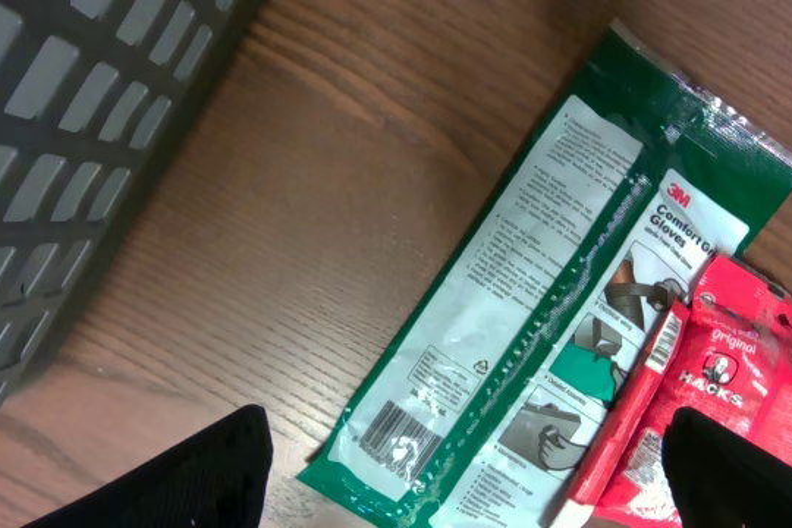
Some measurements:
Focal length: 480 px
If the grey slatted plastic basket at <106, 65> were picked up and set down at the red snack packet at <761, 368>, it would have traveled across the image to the right.
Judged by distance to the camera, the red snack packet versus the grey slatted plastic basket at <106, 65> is farther.
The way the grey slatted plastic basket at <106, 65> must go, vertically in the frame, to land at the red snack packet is down.
